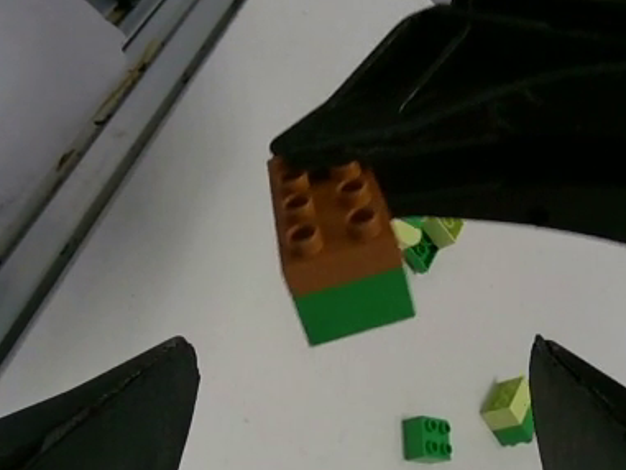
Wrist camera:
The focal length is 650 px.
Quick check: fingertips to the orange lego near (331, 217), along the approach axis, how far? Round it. 0.04 metres
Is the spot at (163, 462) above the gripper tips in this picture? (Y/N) N
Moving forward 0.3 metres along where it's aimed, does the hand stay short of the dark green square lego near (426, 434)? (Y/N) N
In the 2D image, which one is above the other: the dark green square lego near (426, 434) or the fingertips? the fingertips
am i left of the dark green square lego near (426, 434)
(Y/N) Y
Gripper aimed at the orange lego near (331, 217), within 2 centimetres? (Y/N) Y
